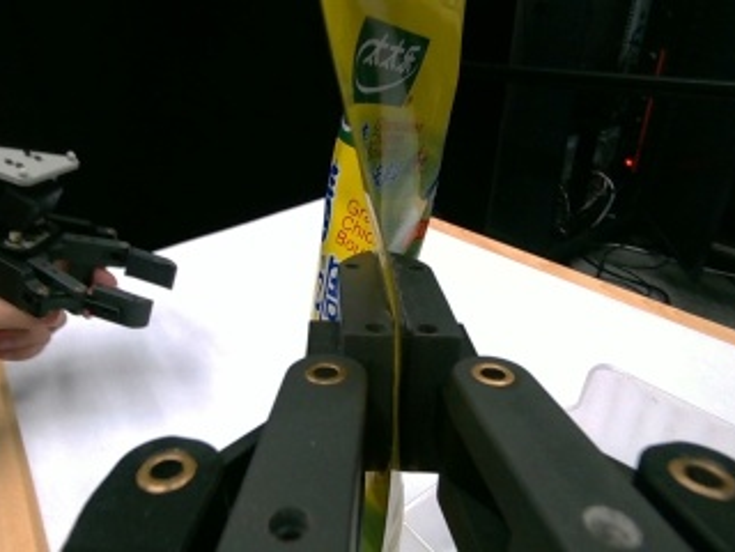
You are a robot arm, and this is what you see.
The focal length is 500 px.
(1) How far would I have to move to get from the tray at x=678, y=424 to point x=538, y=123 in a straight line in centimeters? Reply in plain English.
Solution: The distance is about 148.6 cm.
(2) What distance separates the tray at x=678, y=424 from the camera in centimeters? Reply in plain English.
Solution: It's about 25.3 cm away.
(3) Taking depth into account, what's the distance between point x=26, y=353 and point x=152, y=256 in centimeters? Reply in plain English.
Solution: I get 12.1 cm.
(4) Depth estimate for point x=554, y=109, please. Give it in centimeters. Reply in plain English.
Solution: Its depth is about 155.3 cm.
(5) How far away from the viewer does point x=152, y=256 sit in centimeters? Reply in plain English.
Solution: I'd say 38.7 cm.
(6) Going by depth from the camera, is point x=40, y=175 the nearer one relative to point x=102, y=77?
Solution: yes
